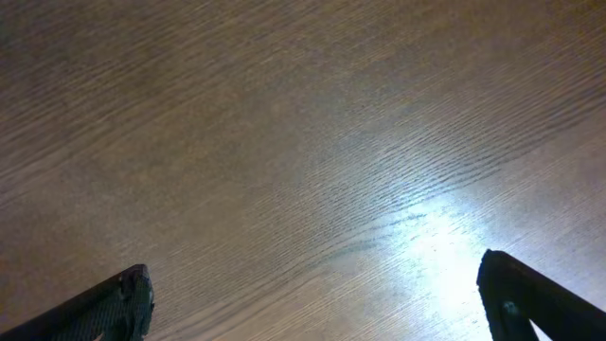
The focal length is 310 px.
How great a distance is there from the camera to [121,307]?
7.4 centimetres

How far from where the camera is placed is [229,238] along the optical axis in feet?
0.76

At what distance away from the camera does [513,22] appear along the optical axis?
0.24 meters

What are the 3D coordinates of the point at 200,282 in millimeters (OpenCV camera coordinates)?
(-77, 87, 235)

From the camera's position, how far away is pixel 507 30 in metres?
0.24

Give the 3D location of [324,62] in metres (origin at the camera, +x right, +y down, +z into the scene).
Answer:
(0.017, -0.075, 0.217)

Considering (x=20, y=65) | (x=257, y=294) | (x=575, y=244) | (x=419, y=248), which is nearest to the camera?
(x=20, y=65)

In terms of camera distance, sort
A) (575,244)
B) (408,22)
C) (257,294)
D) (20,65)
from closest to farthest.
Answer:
(20,65), (408,22), (257,294), (575,244)

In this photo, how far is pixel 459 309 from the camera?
0.955 ft

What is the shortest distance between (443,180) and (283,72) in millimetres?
158

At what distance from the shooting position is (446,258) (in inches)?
10.80

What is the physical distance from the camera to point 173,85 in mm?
201

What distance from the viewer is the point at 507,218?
0.28 meters

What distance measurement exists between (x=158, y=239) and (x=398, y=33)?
0.751 feet

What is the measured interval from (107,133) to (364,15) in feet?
0.63

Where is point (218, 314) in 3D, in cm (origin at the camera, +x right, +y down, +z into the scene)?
(-6.5, 11.6, 24.4)

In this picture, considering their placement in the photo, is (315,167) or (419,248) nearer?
(315,167)

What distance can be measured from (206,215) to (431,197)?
182 mm

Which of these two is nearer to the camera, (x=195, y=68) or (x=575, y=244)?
(x=195, y=68)

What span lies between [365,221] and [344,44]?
0.447 ft

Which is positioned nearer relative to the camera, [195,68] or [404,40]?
[195,68]

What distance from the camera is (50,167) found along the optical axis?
198 mm
